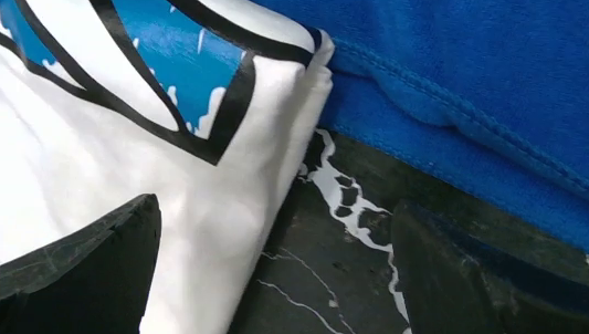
The distance from the camera to the spot at pixel (x=438, y=73) exceeds that to the spot at pixel (x=417, y=271) by 2.4 cm.
Looking at the spot at pixel (x=569, y=20) and the spot at pixel (x=164, y=236), what sits nearer the lens is the spot at pixel (x=569, y=20).
Looking through the camera, the spot at pixel (x=116, y=291) is about 11.0 cm away.
The spot at pixel (x=411, y=6) is at a depth of 14.6 cm.
The Euclidean distance from the spot at pixel (x=225, y=127) to the spot at pixel (x=164, y=236) measures 5.9 cm.
